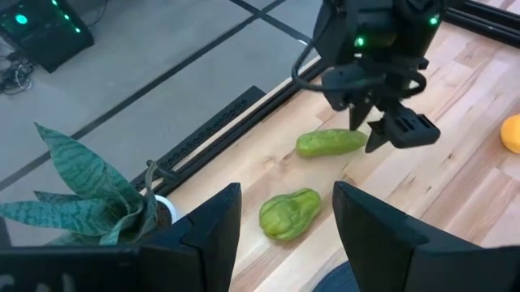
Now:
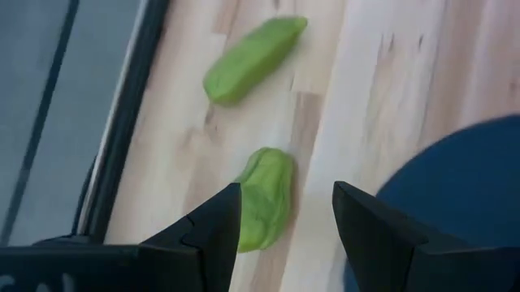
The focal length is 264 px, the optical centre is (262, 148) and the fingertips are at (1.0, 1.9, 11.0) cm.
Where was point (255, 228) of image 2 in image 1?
[284, 222]
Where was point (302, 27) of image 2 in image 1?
[364, 144]
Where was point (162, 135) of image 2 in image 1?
[254, 149]
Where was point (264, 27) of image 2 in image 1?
[347, 131]
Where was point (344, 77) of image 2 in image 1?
[375, 182]
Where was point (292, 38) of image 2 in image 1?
[357, 145]
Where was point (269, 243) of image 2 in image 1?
[285, 237]
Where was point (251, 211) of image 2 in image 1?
[288, 212]
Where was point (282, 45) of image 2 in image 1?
[351, 145]
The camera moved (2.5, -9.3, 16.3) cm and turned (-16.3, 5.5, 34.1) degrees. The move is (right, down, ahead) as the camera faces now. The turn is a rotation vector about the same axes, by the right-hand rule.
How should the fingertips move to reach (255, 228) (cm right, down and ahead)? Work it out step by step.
Match in image 1: (284, 222)
Lens distortion: small
Without the rotation = (284, 222) rotated by (16.3, -5.5, -34.1) degrees = (274, 132)
Parallax in y = 132 - 228 = -96 px
Pixels from centre = 132 - 148 = -16 px
Depth = (focal length * move down - pixels from centre * move ahead) / parallax = (264 * (-9.3) - (-16) * 16.3) / (-96) = (-2455.2 - (-260.8)) / (-96) = -2194.4 / (-96) = 22.9 cm
Right of the camera = (x - centre x) * depth / focal length = (255 - 262) * 22.9 / 264 = -0.6 cm
Down from the camera = (y - centre y) * depth / focal length = (228 - 148) * 22.9 / 264 = 6.9 cm
Offset = (right, down, depth) - fingertips = (-0.6, 6.9, 22.9) - (1.0, 1.9, 11.0) = (-1.6, 5.0, 11.9) cm
If I closed now, would that point be between the fingertips? no
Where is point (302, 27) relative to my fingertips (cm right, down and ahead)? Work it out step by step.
Match in image 1: (364, 144)
Lens distortion: small
Without the rotation = (364, 144) rotated by (16.3, -5.5, -34.1) degrees = (301, 19)
Parallax in y = 19 - 27 = -8 px, too small to triangulate
Depth ~ 27.3 cm
Right of the camera = (x - centre x) * depth / focal length = (302 - 262) * 27.3 / 264 = 4.1 cm
Down from the camera = (y - centre y) * depth / focal length = (27 - 148) * 27.3 / 264 = -12.5 cm
Offset = (right, down, depth) - fingertips = (4.1, -12.5, 27.3) - (1.0, 1.9, 11.0) = (3.1, -14.4, 16.3) cm
If I closed now, would that point be between the fingertips? no
